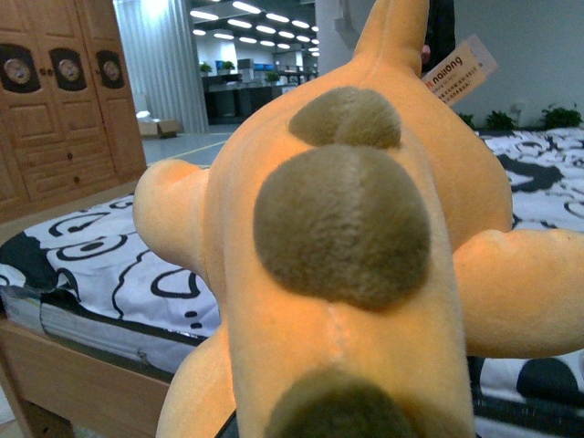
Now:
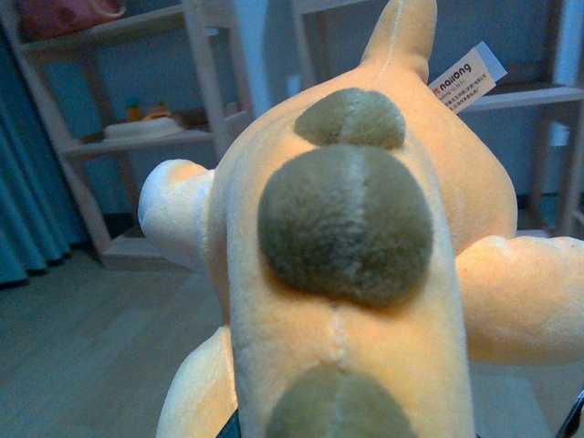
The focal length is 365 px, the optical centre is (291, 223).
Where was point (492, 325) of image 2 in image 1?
moved
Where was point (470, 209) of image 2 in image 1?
moved
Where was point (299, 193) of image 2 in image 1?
moved
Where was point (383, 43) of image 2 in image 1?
moved
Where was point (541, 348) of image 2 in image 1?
moved
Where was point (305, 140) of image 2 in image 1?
moved
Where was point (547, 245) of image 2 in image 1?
moved
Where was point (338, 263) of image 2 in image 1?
moved
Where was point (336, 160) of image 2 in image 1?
moved
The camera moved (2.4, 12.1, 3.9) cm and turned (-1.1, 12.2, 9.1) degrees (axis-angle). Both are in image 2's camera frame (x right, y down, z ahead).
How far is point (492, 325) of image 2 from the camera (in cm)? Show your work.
Match in image 1: it moved, so can't triangulate
Depth ~ 10.3 cm
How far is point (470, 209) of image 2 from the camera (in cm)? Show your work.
Match in image 1: it moved, so can't triangulate
Depth ~ 11.3 cm
